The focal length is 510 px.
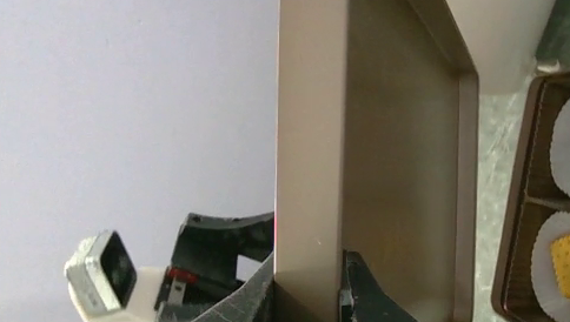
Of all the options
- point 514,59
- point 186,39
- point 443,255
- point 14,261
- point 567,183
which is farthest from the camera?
point 14,261

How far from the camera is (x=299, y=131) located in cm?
11.3

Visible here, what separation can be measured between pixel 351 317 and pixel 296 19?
0.064 m

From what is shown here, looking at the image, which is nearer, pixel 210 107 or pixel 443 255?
pixel 443 255

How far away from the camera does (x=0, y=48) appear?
0.712 m

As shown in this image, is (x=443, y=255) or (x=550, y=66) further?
(x=550, y=66)

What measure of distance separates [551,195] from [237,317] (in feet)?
1.230

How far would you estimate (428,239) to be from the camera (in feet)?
0.875

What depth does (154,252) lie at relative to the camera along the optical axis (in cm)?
81.1

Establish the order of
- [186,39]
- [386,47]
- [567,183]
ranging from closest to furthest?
1. [386,47]
2. [567,183]
3. [186,39]

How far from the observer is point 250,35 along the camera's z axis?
726 mm

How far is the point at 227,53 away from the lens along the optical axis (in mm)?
730

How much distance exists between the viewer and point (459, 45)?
0.292m

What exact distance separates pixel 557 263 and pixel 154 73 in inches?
22.14

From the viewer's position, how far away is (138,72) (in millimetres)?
730

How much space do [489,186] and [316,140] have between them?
48.0 centimetres

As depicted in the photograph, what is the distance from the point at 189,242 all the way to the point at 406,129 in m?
0.229

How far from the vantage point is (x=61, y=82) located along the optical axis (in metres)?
0.729

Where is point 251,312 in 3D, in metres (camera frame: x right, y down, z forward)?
(-0.006, 0.028, 0.095)

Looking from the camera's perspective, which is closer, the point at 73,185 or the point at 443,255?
the point at 443,255

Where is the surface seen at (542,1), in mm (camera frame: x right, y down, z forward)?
(207, -129, 398)

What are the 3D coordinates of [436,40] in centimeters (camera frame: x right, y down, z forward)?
(8.3, -6.6, 27.6)

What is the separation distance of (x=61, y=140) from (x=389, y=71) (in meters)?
0.653
